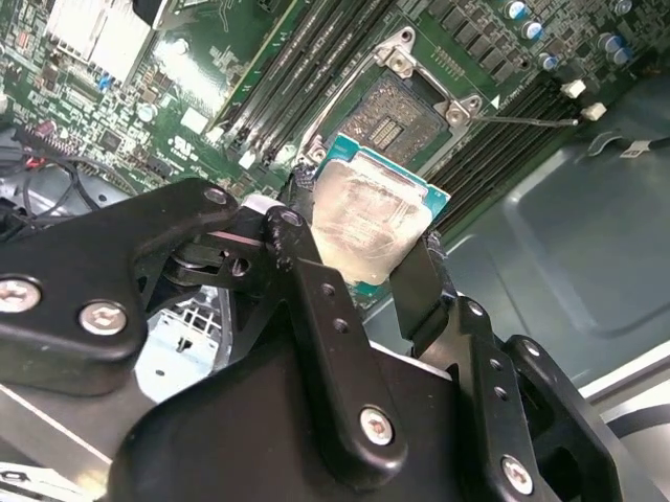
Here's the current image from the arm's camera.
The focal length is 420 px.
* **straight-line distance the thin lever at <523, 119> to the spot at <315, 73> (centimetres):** 12.6
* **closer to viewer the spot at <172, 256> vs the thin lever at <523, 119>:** spot at <172, 256>
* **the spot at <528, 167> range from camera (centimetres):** 26.5
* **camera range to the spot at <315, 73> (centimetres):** 23.4
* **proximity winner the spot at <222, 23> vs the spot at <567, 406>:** spot at <567, 406>
